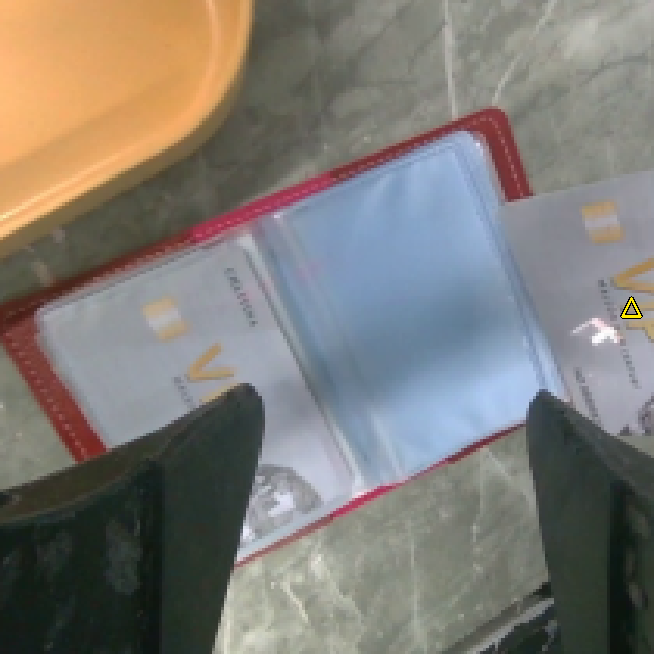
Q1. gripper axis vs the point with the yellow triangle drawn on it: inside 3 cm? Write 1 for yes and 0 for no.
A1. 0

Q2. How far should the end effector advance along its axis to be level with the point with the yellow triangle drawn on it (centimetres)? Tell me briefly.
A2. 2.4 cm forward.

